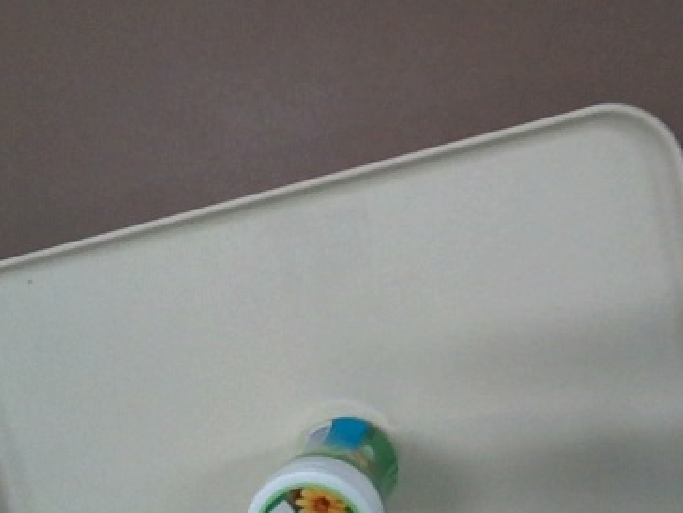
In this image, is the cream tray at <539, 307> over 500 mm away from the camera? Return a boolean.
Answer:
false
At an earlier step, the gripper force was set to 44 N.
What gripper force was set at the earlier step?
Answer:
44 N
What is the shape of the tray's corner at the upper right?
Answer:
The corner is rounded.
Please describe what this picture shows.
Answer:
A pale tray rests on a brownish surface, with a small white-lidded container standing on it near the bottom edge of the view.
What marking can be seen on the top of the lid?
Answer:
The lid bears an image of a yellow flower.
